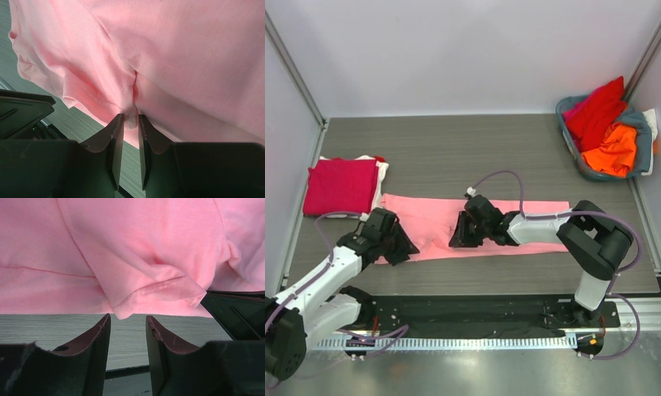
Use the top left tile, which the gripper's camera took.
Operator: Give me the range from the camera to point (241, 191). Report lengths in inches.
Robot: Looks like 1.1 inches.
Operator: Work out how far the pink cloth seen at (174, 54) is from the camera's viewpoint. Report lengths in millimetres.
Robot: Depth: 105 millimetres.
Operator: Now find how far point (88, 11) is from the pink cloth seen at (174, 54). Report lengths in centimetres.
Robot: It's about 8.2 centimetres.
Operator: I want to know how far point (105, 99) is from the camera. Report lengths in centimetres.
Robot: Approximately 16.6 centimetres.
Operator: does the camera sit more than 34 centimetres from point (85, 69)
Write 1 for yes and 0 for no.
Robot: 0
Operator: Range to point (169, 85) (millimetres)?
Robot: 113 millimetres, roughly.
